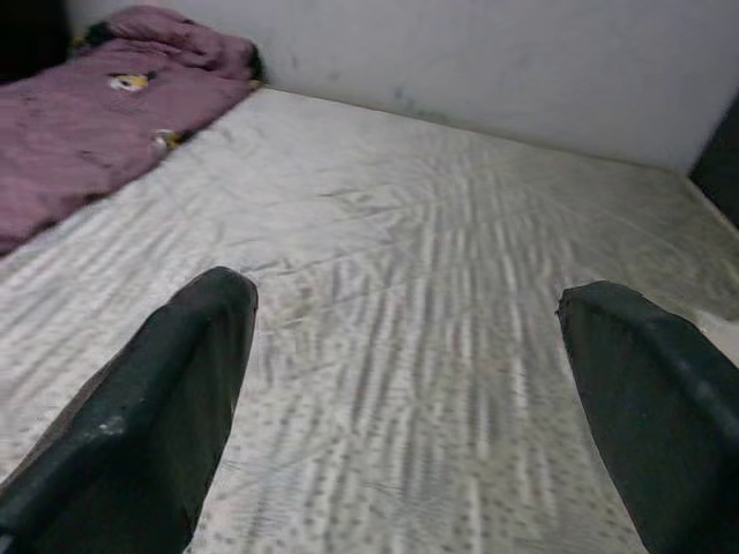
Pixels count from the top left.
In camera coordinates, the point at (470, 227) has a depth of 90.5 centimeters.
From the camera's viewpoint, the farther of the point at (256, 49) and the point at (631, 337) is the point at (256, 49).
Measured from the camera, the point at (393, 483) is 47.6 centimeters away.
